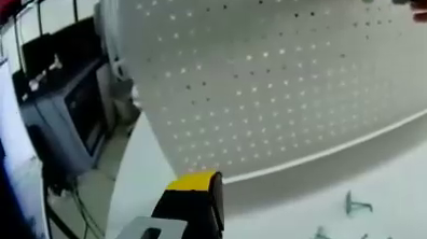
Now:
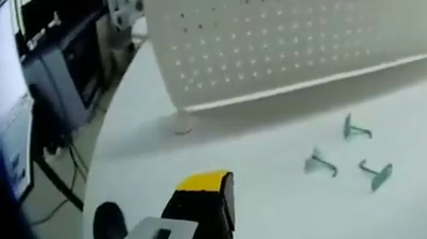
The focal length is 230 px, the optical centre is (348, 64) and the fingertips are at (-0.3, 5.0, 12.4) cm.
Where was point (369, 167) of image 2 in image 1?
out of view
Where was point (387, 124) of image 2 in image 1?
[388, 195]
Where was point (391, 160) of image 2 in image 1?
[392, 233]
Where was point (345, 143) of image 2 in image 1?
[347, 219]
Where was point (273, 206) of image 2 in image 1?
out of view
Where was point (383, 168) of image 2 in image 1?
out of view
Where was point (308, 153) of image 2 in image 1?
[312, 232]
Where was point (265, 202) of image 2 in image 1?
out of view
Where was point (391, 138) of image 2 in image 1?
[393, 209]
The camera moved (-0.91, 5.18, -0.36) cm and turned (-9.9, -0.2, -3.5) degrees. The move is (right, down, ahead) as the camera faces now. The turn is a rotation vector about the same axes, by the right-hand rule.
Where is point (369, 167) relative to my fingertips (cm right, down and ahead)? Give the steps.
Match in image 1: out of view, so can't triangulate
Estimated depth ~ 29.0 cm
Right of the camera ~ 2.9 cm
Down from the camera ~ 14.0 cm
From the fingertips = (right, down, depth) - fingertips = (2.9, 14.0, 29.0) - (-0.3, 5.0, 12.4) = (3.2, 9.0, 16.6) cm
Is that point where the fingertips would close? no
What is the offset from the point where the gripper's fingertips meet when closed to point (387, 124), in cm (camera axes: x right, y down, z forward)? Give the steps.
Match in image 1: (388, 195)
Lens distortion: too large to triangulate
Estimated depth ~ 36.7 cm
Right of the camera ~ 6.5 cm
Down from the camera ~ 9.8 cm
From the fingertips = (right, down, depth) - fingertips = (6.5, 9.8, 36.7) - (-0.3, 5.0, 12.4) = (6.8, 4.8, 24.3) cm
Is that point where the fingertips would close? no
